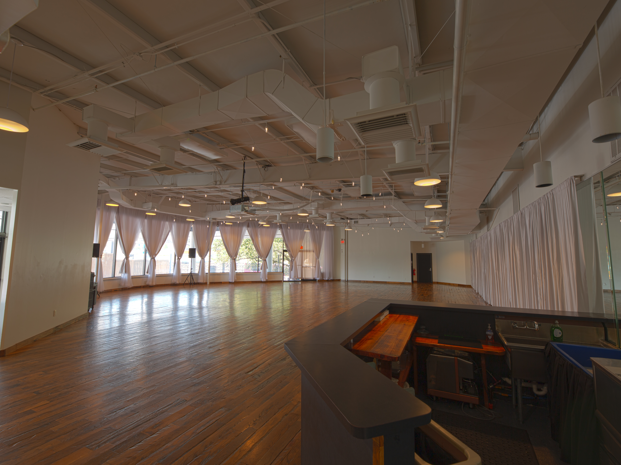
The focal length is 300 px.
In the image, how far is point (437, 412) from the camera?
10.9 feet

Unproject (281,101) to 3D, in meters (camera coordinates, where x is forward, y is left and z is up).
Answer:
(3.86, 0.36, 1.69)

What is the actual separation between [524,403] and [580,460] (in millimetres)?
1274

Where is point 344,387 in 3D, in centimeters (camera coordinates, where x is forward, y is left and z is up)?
(152, -18, -80)

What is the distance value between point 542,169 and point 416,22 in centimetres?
235

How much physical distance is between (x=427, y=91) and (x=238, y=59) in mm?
2564

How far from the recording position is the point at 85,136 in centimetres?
473

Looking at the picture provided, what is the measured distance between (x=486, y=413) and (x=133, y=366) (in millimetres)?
4689

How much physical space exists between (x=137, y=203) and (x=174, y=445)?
37.3 feet

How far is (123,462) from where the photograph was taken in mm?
2384

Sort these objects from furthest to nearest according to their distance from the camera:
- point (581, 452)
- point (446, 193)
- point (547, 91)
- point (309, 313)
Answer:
point (446, 193) → point (309, 313) → point (547, 91) → point (581, 452)

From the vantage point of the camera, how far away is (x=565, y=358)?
253 centimetres

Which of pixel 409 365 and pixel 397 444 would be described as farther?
pixel 409 365

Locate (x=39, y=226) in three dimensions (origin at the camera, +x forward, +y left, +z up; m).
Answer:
(5.70, 5.09, 0.10)

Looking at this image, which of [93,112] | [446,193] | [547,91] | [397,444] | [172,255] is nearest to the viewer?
[397,444]

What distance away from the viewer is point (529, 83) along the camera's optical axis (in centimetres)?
255

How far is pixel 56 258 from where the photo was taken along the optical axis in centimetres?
628

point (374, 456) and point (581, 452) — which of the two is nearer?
point (374, 456)

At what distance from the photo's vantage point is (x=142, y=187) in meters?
9.76

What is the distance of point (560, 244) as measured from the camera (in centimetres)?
427

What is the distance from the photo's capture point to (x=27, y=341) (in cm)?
548

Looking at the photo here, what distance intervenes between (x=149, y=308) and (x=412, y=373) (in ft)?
26.7

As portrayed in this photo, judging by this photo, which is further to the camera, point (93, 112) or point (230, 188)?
point (230, 188)
